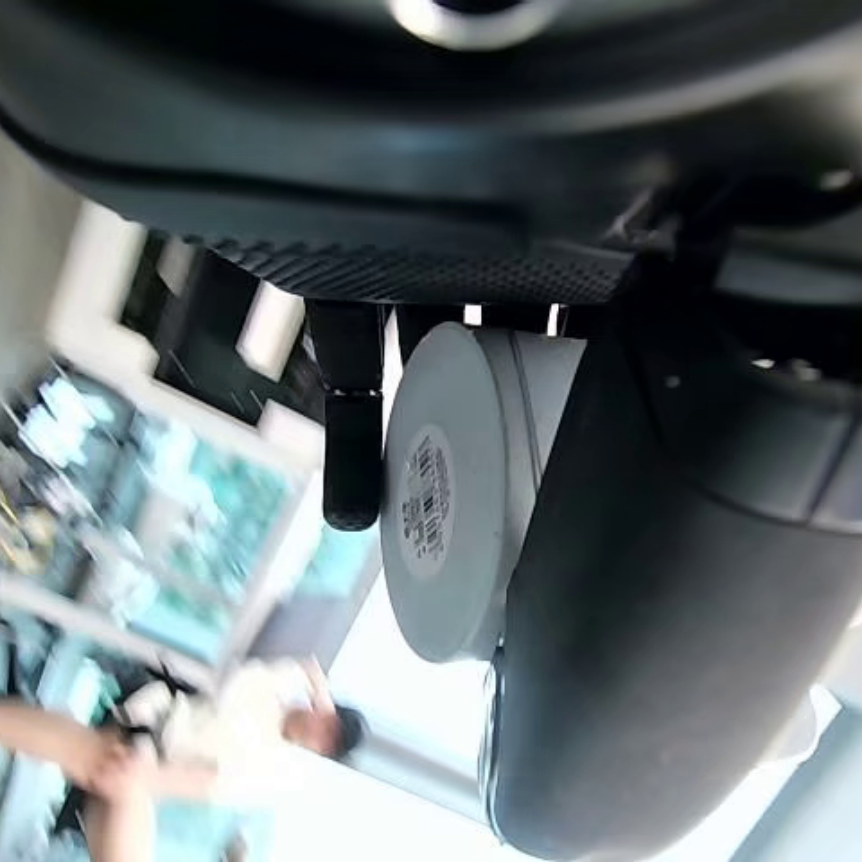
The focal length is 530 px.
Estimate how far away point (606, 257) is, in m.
0.06
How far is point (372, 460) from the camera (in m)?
0.14
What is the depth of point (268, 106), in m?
0.04
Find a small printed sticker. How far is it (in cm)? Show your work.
Pixel: (430, 474)
Endpoints: (421, 579), (434, 427)
Size in the image = sqrt((434 - 421)**2 + (579 - 427)**2) = 153 px
Real size ~ 3.1 cm
Distance = focal length * real size / size in the image = 530 * 3.1 / 153 = 10.7 cm
